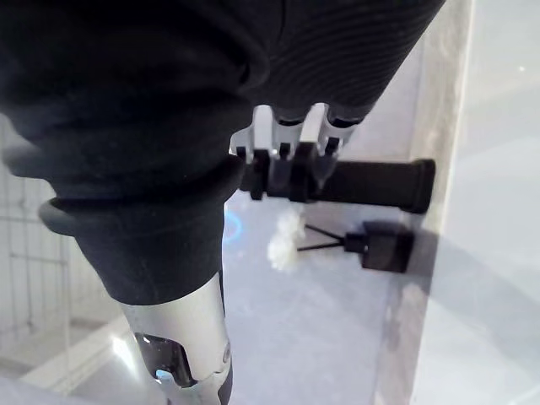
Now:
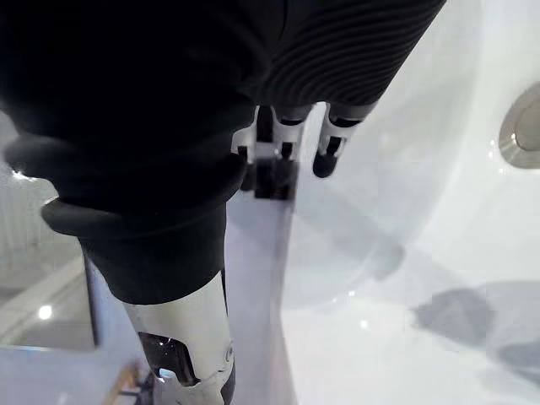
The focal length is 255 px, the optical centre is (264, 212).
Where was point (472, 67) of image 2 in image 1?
out of view
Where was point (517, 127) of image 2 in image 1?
out of view
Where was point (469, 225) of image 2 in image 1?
out of view
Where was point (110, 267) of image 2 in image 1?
on the gripper
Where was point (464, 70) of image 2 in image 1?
out of view
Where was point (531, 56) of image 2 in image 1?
out of view
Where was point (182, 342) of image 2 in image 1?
on the gripper
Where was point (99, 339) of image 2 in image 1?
hidden
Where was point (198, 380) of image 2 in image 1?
on the gripper
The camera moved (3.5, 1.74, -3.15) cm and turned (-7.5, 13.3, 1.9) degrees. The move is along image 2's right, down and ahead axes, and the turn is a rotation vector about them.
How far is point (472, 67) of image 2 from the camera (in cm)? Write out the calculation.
Same point in image 1: out of view, so can't triangulate
Depth by eye ≈ 19.2 cm
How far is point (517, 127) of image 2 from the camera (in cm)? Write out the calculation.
Same point in image 1: out of view, so can't triangulate
Depth by eye ≈ 17.0 cm
